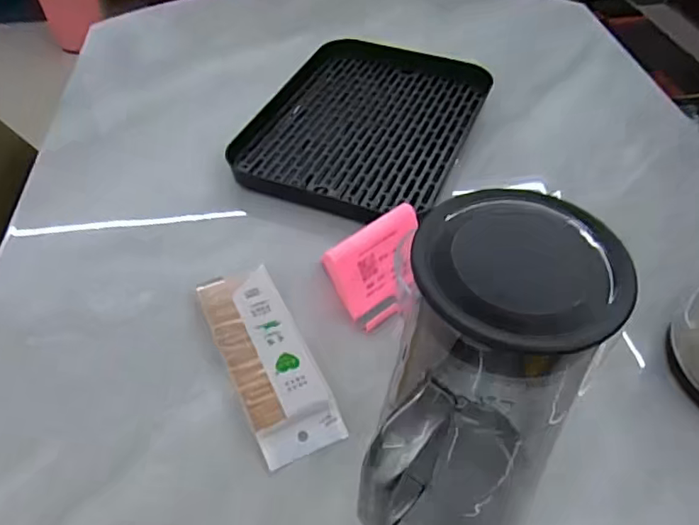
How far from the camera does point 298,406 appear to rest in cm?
43.1

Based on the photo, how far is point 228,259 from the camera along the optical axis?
53.2 centimetres

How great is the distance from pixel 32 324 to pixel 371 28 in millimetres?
674

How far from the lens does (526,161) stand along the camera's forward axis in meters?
0.671

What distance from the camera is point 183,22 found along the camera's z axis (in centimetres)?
90.1

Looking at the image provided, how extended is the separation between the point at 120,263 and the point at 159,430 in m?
0.180

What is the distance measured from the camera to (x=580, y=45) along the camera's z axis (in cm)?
82.3

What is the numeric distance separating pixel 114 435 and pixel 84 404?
0.131 feet

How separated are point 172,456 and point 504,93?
595 millimetres

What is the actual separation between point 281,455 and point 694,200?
0.504m

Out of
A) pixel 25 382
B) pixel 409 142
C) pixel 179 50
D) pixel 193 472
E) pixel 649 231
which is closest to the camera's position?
pixel 193 472

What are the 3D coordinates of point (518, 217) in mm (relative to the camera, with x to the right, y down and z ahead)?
(68, -18, 227)

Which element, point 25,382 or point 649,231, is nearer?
point 25,382

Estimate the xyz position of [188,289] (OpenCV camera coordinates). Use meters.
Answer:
(-0.146, 0.024, 0.512)

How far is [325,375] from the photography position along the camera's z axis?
44.6 centimetres

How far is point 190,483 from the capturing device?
40.2 cm

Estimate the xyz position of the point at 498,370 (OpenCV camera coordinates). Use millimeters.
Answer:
(62, 45, 236)

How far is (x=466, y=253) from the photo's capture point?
8.55 inches

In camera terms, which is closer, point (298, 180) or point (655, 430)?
point (655, 430)

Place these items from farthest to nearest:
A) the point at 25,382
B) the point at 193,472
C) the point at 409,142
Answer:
the point at 409,142 → the point at 25,382 → the point at 193,472

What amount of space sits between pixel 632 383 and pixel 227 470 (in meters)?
0.320

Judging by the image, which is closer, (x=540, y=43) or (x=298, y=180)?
(x=298, y=180)

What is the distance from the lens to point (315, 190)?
0.605 metres
